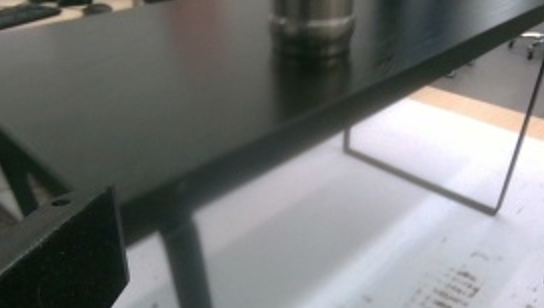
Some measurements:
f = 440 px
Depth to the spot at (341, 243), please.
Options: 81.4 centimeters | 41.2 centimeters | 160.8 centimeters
41.2 centimeters
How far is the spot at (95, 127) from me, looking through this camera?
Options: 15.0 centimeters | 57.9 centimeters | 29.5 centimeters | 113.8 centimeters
15.0 centimeters
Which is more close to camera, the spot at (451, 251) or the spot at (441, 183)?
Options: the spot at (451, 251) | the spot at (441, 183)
the spot at (451, 251)
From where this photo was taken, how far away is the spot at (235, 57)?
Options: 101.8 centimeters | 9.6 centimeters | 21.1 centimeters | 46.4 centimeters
21.1 centimeters
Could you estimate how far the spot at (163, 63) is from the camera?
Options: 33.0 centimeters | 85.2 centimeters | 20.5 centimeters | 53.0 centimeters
20.5 centimeters
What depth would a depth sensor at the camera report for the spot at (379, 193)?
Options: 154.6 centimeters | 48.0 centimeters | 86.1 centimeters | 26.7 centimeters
48.0 centimeters
